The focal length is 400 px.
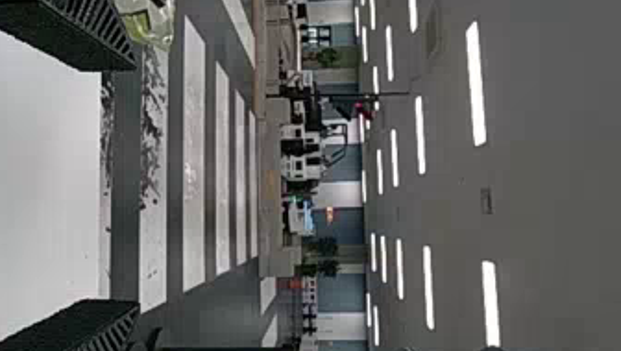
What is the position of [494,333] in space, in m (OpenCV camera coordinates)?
(1.737, 1.501, 3.863)

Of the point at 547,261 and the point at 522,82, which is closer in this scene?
the point at 547,261

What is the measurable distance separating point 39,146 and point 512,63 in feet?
12.167

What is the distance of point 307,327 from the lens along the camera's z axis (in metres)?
13.113

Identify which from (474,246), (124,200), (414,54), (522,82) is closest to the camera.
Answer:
(124,200)

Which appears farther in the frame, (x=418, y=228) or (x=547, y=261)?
(x=418, y=228)

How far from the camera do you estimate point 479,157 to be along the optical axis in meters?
4.199

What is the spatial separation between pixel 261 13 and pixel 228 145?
10.495 ft

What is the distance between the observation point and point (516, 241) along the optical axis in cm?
344.4

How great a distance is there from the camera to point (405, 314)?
7922mm

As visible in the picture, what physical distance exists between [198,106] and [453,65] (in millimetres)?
3123

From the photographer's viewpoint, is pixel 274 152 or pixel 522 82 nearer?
pixel 522 82

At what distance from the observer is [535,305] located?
3.142 meters

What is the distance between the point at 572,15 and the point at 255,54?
4875 millimetres

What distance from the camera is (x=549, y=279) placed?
9.675ft

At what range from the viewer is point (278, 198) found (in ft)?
24.765

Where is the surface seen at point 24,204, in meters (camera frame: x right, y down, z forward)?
(-0.338, 0.034, 0.453)

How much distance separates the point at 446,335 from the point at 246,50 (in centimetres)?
485.7

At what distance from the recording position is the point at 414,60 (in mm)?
6765

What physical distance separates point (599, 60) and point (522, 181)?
1.170 meters

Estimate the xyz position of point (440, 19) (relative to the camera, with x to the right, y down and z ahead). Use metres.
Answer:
(1.691, -2.042, 5.368)

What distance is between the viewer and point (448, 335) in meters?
5.307

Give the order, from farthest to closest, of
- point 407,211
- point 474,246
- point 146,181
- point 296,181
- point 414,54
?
point 296,181 > point 407,211 > point 414,54 > point 474,246 > point 146,181
